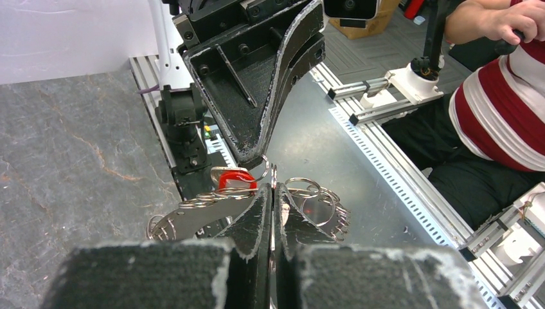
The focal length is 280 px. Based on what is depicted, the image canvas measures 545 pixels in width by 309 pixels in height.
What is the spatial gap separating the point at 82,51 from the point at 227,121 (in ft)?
2.370

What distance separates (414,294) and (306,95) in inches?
32.68

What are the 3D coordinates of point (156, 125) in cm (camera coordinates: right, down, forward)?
(-27.6, -6.8, 63.5)

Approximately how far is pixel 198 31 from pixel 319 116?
635mm

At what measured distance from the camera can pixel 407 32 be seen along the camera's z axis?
327.1cm

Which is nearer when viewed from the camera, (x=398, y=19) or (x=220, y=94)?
(x=220, y=94)

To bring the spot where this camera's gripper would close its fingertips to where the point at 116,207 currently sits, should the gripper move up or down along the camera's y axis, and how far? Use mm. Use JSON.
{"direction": "down", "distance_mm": 77}

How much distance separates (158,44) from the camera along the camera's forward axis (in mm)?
487

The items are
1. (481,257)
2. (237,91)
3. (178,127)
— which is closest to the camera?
(237,91)

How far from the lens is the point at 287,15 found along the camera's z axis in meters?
0.184

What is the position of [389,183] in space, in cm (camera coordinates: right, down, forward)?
(28.1, 7.0, 69.5)

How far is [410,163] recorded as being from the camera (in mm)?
758

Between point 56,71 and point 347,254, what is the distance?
871 millimetres

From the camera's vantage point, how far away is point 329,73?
36.36 inches

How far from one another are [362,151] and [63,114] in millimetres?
716

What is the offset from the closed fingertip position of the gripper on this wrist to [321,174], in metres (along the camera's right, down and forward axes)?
(0.107, 0.025, 0.515)

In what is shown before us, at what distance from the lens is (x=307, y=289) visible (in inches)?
1.31

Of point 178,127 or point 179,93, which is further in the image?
point 178,127

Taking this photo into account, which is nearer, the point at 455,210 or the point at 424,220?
the point at 424,220

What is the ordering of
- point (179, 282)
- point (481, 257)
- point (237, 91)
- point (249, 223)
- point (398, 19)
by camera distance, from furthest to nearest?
point (398, 19), point (481, 257), point (237, 91), point (249, 223), point (179, 282)

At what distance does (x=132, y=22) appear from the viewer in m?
0.688

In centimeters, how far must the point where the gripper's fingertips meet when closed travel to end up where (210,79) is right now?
8.6

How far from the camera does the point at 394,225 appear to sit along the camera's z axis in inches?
24.56

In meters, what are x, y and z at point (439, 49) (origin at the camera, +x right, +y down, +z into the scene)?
(0.499, -0.327, 0.846)

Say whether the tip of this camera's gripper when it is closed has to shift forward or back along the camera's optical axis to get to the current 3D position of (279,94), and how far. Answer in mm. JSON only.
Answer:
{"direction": "forward", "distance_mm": 30}

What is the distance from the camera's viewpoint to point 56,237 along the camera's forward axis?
0.455 m

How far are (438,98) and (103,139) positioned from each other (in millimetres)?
998
